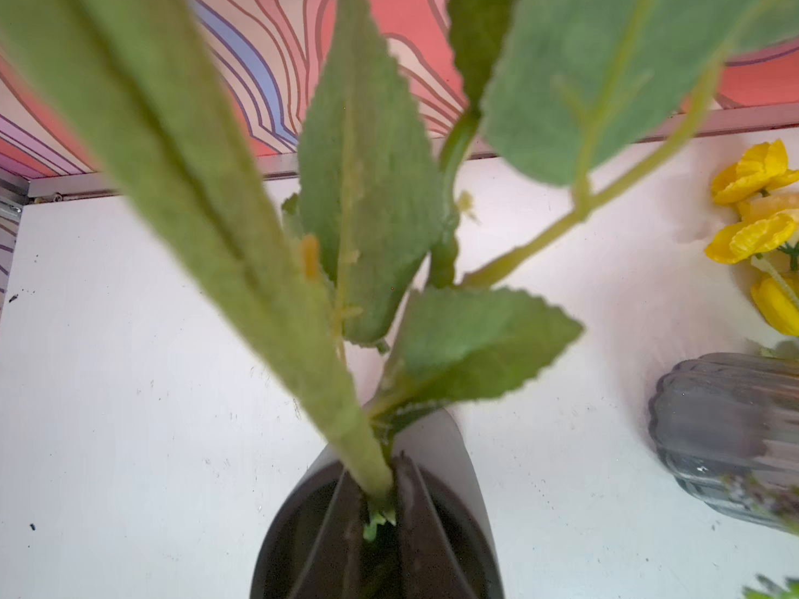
Is there more horizontal room between the yellow bloom at (762, 169) and the right edge of the photo than between it and the left edge?
Answer: no
Scanning the image like a line of English text, which would you come to first, the black vase at (327, 531) or the yellow bloom at (762, 169)?
Answer: the black vase
If depth keying removed only the more distant of the black vase at (327, 531) and the yellow bloom at (762, 169), would the yellow bloom at (762, 169) disappear from the picture?
Answer: yes
